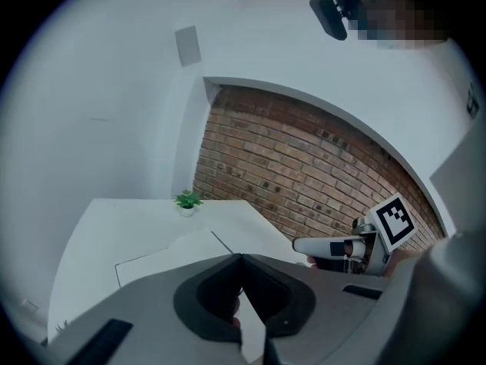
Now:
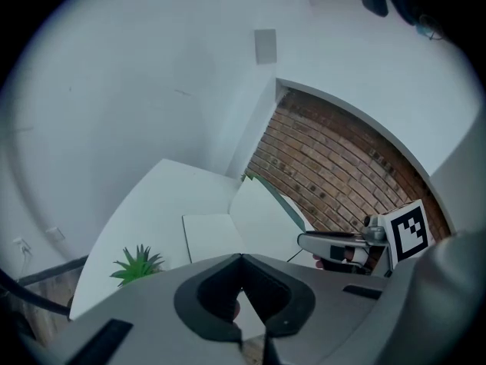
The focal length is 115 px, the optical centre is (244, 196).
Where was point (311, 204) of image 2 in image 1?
[268, 201]
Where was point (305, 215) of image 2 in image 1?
[266, 214]
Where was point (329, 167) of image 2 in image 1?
[277, 158]
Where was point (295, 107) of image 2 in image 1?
[229, 103]
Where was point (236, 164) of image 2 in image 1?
[179, 179]
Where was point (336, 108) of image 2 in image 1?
[273, 95]
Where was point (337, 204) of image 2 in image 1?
[295, 194]
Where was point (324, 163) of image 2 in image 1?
[271, 156]
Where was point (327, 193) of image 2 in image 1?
[282, 185]
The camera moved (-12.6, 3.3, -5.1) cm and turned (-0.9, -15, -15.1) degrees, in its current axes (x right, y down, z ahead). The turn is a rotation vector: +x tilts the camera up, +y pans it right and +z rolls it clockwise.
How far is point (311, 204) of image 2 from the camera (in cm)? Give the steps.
Match in image 1: (268, 201)
Lens distortion: too large to triangulate
Depth by eye ~ 72.2 cm
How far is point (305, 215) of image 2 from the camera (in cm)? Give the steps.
Match in image 1: (266, 214)
Lens distortion: too large to triangulate
Depth by eye ~ 75.2 cm
